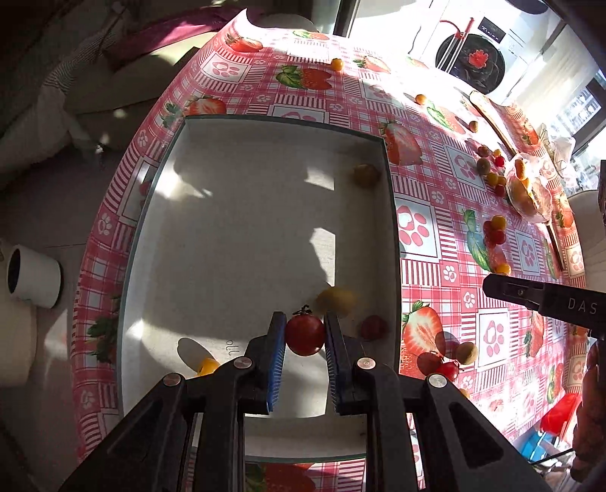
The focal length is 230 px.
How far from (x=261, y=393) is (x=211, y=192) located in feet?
0.630

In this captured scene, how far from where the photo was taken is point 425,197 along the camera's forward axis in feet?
0.798

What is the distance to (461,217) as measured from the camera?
0.800ft

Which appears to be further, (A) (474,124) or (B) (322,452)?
(A) (474,124)

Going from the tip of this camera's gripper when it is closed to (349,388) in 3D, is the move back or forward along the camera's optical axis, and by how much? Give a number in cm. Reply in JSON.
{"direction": "back", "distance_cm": 6.4}

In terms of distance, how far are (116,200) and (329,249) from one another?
203 millimetres

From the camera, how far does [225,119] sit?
19.8 centimetres

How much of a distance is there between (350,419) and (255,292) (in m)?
0.138

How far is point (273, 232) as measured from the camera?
20.2cm

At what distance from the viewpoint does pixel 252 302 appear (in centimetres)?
18.2

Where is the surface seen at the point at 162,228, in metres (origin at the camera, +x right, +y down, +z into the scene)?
(-0.133, -0.028, 0.188)

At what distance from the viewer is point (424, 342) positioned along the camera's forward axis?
194 mm

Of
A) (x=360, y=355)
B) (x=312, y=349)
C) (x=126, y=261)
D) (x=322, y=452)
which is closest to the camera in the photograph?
(x=360, y=355)

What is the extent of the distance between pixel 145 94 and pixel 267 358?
0.910 meters

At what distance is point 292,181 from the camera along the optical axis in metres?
0.220

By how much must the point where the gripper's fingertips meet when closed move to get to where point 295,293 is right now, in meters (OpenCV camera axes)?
(-0.007, -0.006, 0.059)

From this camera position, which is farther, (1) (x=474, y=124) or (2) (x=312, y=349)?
(1) (x=474, y=124)

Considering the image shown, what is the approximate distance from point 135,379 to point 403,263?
27.3 centimetres

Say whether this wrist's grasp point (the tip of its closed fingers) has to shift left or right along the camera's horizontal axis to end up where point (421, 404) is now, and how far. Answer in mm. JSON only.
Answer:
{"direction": "right", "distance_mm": 38}

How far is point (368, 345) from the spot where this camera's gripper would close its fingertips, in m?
0.086

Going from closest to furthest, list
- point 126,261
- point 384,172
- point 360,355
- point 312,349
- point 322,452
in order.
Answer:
point 360,355, point 312,349, point 322,452, point 126,261, point 384,172

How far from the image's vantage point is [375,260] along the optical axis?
208 mm

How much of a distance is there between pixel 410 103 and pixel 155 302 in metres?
0.453

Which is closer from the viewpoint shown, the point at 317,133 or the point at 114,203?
the point at 114,203

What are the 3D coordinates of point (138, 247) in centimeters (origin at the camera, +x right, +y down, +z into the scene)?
(-13.5, -0.9, 15.4)

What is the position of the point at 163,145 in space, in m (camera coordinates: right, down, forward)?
(-0.156, -0.124, 0.202)

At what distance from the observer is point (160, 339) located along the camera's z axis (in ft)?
0.529
